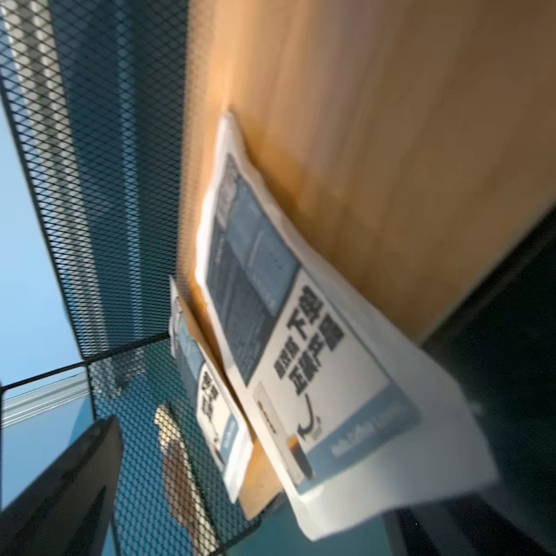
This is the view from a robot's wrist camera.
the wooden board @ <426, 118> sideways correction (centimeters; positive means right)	3.5
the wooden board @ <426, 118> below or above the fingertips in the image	above
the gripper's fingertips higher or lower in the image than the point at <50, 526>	higher
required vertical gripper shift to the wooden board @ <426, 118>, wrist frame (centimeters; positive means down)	-8.4
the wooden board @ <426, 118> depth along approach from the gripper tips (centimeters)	1.0
